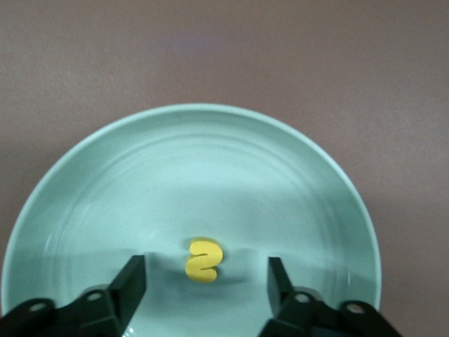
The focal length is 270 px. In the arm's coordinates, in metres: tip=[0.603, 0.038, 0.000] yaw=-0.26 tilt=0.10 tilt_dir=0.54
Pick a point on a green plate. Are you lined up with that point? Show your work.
Green plate: at (169, 175)
Spot straight below the gripper: (208, 268)
Offset right in the picture ≈ -0.021 m
Offset up in the picture ≈ 0.057 m
Picture right, in the arm's axes = (cos(yaw), sin(yaw)) = (cos(-0.26), sin(-0.26)) = (0.966, -0.257)
Picture up, in the arm's axes = (-sin(yaw), cos(yaw)) = (0.257, 0.966)
Move = offset right × picture right + offset up × picture up = -0.021 × (0.966, -0.257) + 0.057 × (0.257, 0.966) = (-0.006, 0.060) m
New position = tip + move = (0.603, 0.038) + (-0.006, 0.060) = (0.597, 0.098) m
Length of the move = √((-0.006)² + 0.060²) = 0.060 m
Lined up (within 0.02 m)? 0.060 ≥ 0.02, so no
